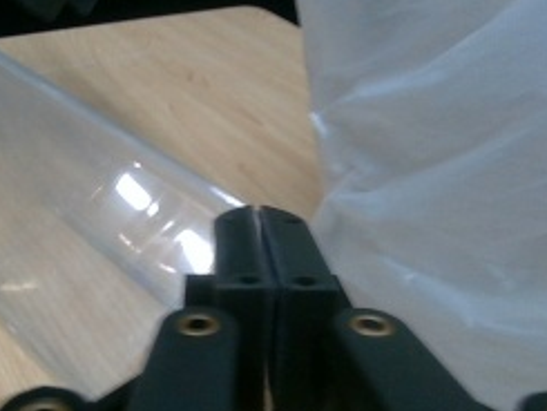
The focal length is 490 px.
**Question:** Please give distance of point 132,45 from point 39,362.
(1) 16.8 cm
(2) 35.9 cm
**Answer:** (2) 35.9 cm

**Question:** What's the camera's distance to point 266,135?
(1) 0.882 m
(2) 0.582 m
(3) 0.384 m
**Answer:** (3) 0.384 m

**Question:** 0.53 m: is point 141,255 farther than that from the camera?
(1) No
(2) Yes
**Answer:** (1) No

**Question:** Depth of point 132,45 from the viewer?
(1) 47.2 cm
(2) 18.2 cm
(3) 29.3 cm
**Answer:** (1) 47.2 cm

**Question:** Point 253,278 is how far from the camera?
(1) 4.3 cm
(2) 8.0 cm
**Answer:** (2) 8.0 cm

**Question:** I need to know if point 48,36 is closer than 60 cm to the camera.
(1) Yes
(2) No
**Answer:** (1) Yes

